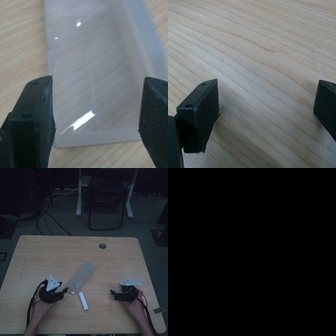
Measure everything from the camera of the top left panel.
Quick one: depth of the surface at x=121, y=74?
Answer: 20.9 cm.
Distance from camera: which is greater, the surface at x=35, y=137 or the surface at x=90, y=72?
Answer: The surface at x=90, y=72.
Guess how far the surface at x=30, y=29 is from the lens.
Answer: 23.7 cm.
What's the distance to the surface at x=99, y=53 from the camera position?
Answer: 22.2 cm.
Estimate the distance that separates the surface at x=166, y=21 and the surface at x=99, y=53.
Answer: 8.0 cm.
